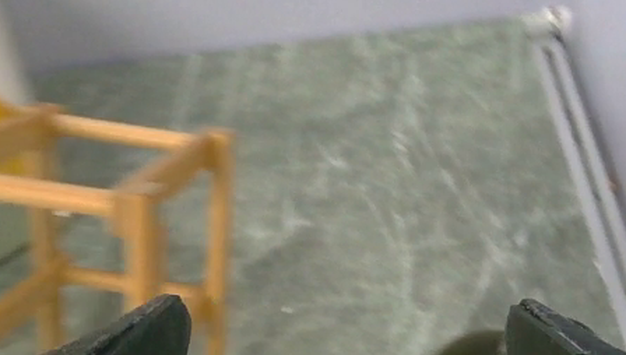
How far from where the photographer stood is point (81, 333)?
493 mm

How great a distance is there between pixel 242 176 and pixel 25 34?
0.238 metres

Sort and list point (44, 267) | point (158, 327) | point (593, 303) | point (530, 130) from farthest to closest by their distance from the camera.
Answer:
point (530, 130)
point (593, 303)
point (44, 267)
point (158, 327)

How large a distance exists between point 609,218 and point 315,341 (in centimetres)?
28.0

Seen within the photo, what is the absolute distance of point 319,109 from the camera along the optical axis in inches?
22.72

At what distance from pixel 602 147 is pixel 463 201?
15.3 centimetres

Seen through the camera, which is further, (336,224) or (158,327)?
(336,224)

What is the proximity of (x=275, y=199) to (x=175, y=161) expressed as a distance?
21.3 centimetres

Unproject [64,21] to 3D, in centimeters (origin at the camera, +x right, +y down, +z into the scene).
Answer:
(-22.0, -13.8, 57.9)

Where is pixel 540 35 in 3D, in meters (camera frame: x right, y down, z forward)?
(0.231, -0.143, 0.609)

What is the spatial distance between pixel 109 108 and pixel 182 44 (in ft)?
0.305

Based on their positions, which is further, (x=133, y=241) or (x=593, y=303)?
(x=593, y=303)

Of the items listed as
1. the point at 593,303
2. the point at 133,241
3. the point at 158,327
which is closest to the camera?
the point at 158,327

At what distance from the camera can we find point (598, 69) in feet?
1.865

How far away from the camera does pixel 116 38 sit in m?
0.601

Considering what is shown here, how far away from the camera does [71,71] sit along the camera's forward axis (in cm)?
61.9

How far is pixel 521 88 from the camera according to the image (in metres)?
0.572

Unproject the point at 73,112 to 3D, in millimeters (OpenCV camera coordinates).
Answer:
(-222, -59, 595)

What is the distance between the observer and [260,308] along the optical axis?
1.610ft

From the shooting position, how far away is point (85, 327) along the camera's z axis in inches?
19.51

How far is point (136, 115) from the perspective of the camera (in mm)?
589

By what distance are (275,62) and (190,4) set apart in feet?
0.301

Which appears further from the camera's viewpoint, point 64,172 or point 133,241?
point 64,172
